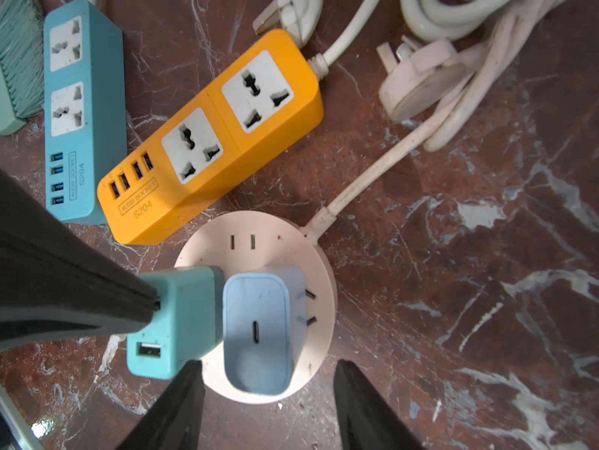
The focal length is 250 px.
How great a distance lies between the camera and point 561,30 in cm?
15.0

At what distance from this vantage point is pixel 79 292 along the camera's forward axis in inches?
2.63

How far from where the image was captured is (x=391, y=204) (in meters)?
0.16

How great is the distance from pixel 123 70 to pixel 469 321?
29.9cm

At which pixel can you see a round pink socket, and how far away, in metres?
(267, 241), 0.140 metres

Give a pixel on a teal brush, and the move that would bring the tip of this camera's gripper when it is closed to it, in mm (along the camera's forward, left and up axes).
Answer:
[6,70], offset (119, 277, 193)

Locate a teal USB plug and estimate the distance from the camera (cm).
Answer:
(181, 323), 10.1 cm

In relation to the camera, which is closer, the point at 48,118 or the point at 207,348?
the point at 207,348

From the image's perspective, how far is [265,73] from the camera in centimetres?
14.4

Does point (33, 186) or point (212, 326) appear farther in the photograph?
point (33, 186)

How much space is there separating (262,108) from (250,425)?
0.618 ft

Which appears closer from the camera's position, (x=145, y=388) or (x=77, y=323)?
(x=77, y=323)

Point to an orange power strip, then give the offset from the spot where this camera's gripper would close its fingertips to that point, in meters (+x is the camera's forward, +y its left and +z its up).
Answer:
(212, 135), offset (0.054, 0.042, 0.101)

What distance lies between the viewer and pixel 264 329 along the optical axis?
95 millimetres

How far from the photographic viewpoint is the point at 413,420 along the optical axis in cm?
15.0

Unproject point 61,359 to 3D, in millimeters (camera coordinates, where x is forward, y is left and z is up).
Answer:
(194, 207, -109)

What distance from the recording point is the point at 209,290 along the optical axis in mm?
122

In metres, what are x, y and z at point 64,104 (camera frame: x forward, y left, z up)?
(0.170, 0.178, 0.085)

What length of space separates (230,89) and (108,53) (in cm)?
12.8

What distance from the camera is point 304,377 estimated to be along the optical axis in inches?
5.21

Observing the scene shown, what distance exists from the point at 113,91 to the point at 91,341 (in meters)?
0.19
